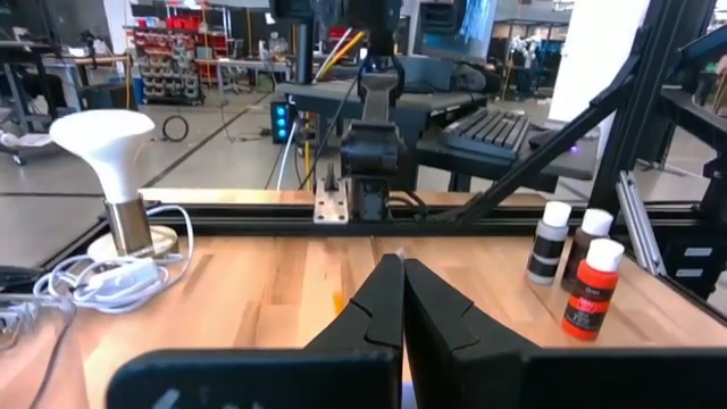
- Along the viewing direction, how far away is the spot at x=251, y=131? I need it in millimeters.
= 4242
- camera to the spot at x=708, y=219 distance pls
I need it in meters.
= 0.589
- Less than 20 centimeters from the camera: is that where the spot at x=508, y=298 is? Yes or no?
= no
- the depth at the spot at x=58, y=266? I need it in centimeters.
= 38.0
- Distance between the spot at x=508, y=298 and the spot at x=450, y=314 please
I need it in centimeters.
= 38.3
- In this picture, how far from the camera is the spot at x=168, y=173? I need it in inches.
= 118.6
